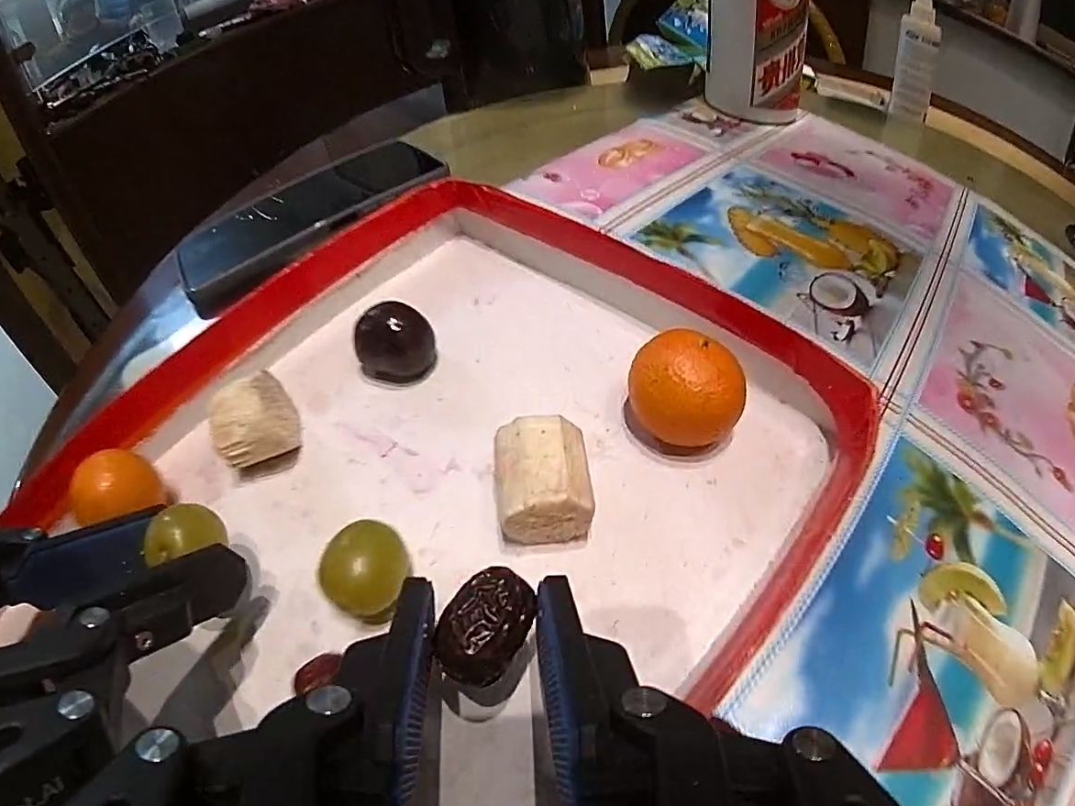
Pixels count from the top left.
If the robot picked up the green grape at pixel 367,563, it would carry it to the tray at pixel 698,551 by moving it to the right in the frame.
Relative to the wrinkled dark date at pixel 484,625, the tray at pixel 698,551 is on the right in the image.
